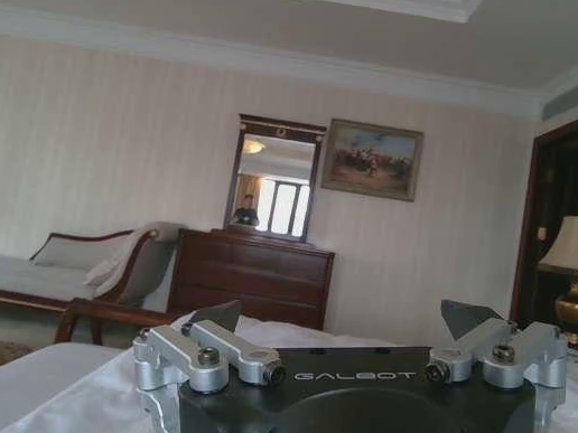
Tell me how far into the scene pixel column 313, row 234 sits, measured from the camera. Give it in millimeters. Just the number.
3666
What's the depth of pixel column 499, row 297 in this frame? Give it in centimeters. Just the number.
356.6
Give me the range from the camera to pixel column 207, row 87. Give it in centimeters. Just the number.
375.5
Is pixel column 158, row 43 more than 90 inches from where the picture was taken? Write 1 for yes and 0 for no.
1
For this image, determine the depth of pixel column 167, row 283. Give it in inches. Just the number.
138.7
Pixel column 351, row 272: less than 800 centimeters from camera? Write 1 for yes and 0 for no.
1
